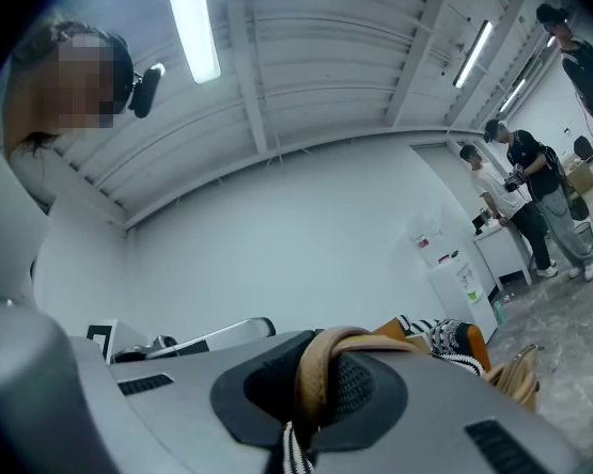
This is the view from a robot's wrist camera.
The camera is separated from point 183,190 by 62.7 in.
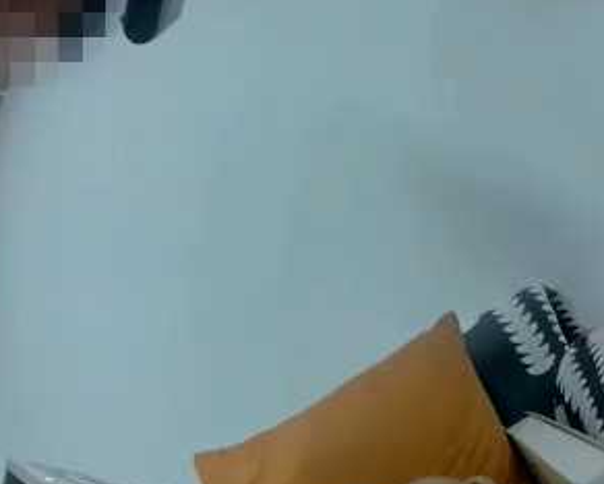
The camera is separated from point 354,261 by 21.9 in.
